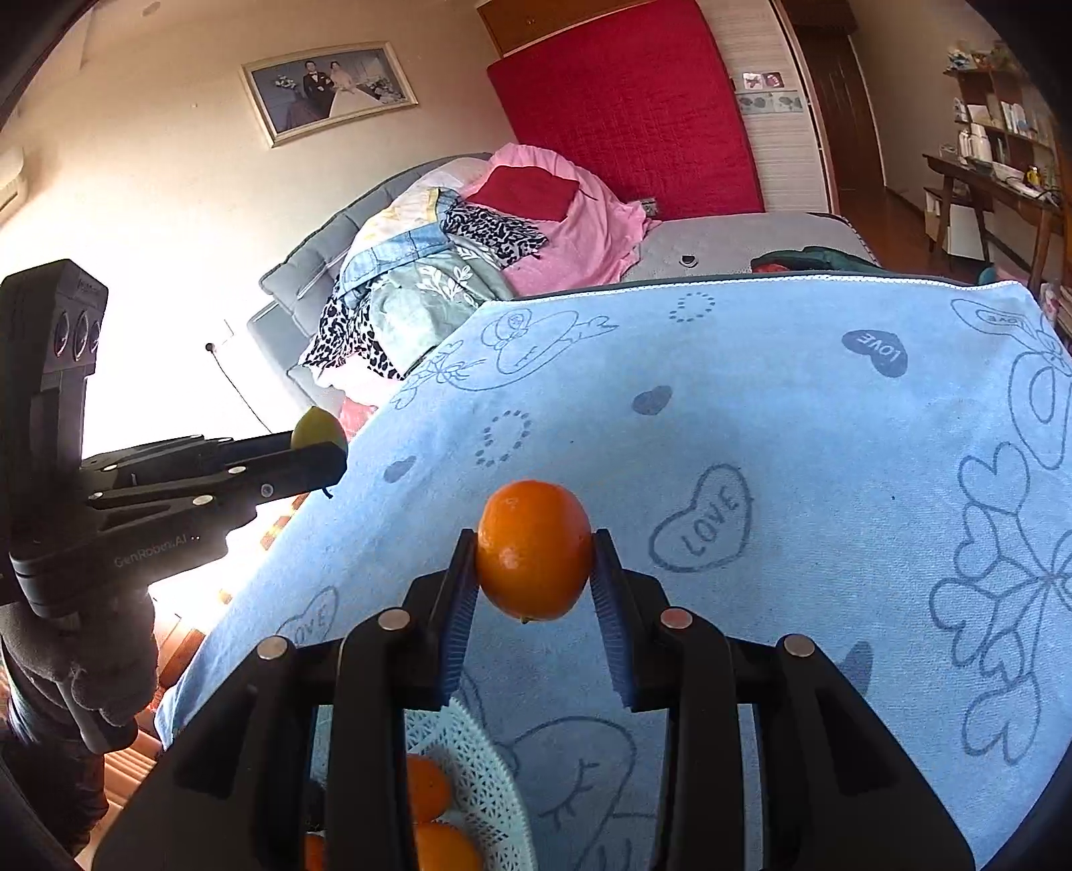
To crop away whatever lies beyond the lemon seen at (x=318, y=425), on the side opposite the orange seen at (x=534, y=533), which edge of the image would you trim, right or left?

left

If a photographer sorted just the orange seen at (x=534, y=533) and the lemon into near and far layers, would the orange seen at (x=534, y=533) go in the background or the foreground?

the foreground

If a laser dot intended for the orange seen at (x=534, y=533) fell on the lemon, would the dot be off to the left or right of where it should be?

left

